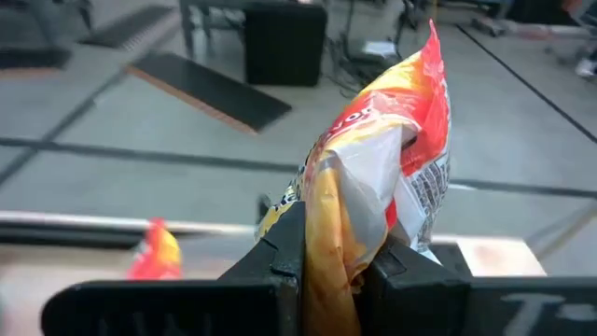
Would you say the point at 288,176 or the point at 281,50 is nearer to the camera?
the point at 288,176

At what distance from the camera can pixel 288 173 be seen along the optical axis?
66.76 inches

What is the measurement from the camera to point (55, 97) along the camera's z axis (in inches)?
81.02

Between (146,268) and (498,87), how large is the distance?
3.42 metres

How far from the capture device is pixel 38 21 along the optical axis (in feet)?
8.36

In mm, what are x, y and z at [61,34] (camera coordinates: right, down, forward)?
(-2237, -1254, 2858)

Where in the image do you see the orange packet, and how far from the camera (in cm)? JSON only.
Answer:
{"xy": [392, 168], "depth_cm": 7.8}

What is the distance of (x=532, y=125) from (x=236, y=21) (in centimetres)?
267.1

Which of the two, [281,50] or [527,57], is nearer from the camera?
[281,50]

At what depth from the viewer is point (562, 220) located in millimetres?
1636

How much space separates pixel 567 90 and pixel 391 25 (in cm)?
181.3

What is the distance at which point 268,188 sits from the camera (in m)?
1.60

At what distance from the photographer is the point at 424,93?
0.10 metres

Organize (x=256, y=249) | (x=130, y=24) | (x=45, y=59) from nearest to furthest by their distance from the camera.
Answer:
(x=256, y=249)
(x=45, y=59)
(x=130, y=24)

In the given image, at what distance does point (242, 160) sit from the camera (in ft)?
5.72

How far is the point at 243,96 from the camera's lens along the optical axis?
228.3cm

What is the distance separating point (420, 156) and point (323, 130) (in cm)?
197.7

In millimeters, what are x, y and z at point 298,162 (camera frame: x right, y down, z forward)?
(15, -19, 1769)
